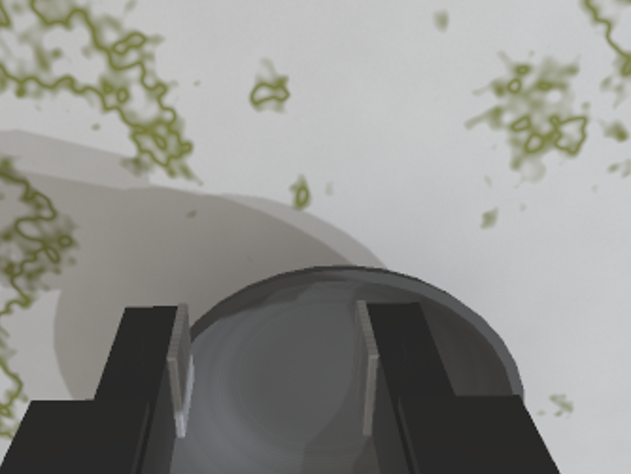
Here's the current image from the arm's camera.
Work out how far the bowl seen at [299, 405] is from the camera's viewpoint. Give it in centimeters. 20.7 cm
What's the camera depth reading for pixel [393, 212] in centimeters? 18.4 cm
need distance the bowl seen at [299, 405] to pixel [102, 82]
Give it in centimeters. 11.6 cm
If you measured straight from pixel [123, 48] to pixel [393, 212] with a ruler, what would you get in centimeters? 8.5 cm
Need the closer of pixel [444, 101] and pixel [545, 406] to the camera. pixel [444, 101]
